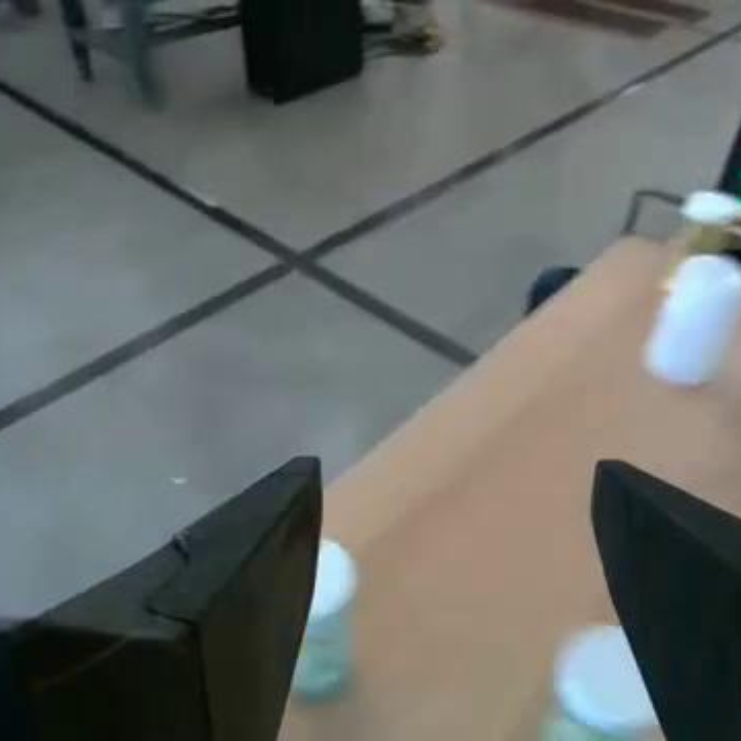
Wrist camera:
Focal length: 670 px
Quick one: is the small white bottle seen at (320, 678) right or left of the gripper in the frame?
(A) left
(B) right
(A) left
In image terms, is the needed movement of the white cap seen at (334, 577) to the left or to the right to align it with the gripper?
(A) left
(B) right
(B) right
